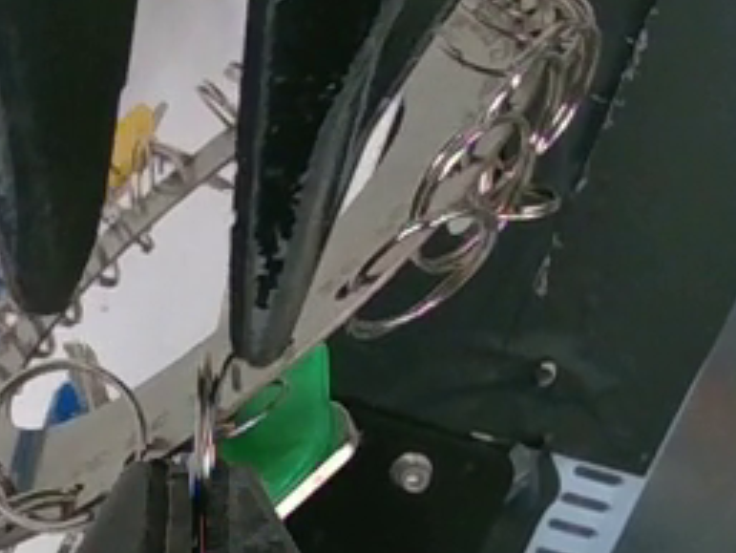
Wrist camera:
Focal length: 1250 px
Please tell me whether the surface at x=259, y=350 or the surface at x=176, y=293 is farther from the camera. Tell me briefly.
Probably the surface at x=176, y=293.
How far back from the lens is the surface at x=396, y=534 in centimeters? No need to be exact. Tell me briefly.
44 centimetres or so.
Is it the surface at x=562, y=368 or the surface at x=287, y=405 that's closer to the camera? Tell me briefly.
The surface at x=287, y=405 sits closer.
